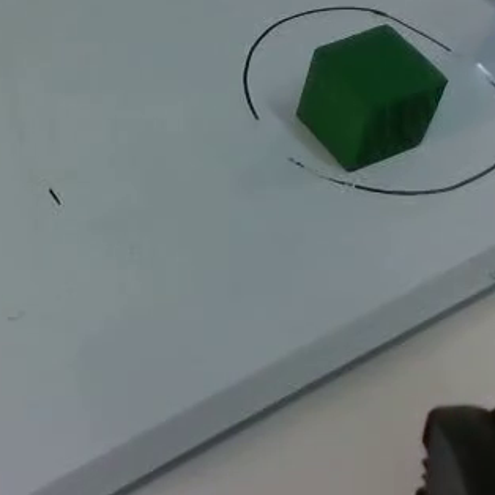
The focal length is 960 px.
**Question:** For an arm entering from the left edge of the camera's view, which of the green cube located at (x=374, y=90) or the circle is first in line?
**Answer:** the green cube

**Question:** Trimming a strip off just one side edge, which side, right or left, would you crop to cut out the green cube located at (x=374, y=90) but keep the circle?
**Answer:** left

